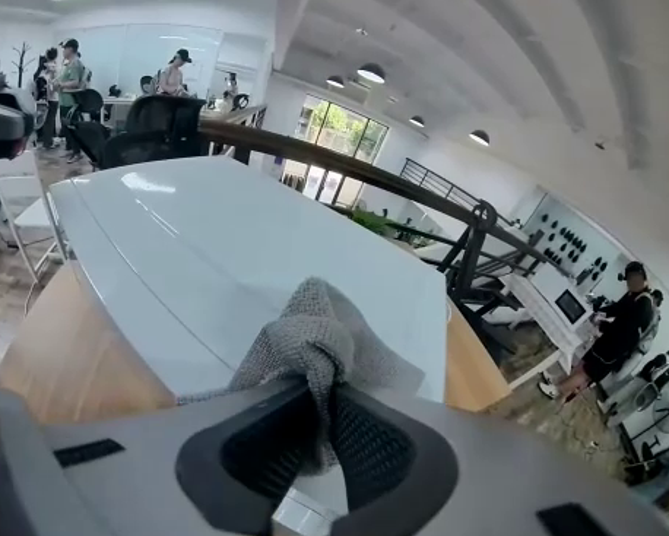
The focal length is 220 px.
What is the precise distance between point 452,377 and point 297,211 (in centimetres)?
60.6

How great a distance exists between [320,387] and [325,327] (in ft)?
0.092

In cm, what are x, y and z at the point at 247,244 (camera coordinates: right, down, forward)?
(-8.3, -2.2, 20.1)

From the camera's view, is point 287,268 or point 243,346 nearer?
point 243,346

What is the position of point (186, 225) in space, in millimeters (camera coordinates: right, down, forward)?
(-142, -41, 186)

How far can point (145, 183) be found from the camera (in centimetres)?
21.4

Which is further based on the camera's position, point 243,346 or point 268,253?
point 268,253

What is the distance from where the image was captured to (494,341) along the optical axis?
120.4cm

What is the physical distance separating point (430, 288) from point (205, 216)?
27.5 centimetres

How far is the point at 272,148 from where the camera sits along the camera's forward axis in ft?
2.593

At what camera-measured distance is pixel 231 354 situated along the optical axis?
117 millimetres

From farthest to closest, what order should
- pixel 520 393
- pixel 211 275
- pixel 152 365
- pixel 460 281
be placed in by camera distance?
pixel 520 393
pixel 460 281
pixel 211 275
pixel 152 365

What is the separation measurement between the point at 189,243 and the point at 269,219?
0.299 ft

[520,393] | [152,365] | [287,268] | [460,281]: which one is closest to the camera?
[152,365]

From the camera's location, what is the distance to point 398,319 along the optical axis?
192mm

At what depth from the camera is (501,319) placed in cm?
253.9

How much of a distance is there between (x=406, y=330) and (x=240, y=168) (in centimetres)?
36.8

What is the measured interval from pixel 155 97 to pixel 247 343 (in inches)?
37.83

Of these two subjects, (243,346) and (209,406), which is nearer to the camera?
(209,406)

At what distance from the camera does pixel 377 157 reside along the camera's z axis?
683.1 centimetres

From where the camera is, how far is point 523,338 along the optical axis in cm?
270.6

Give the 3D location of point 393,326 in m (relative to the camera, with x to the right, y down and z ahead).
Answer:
(0.050, 0.050, 0.181)

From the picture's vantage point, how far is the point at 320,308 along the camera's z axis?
11.6 cm
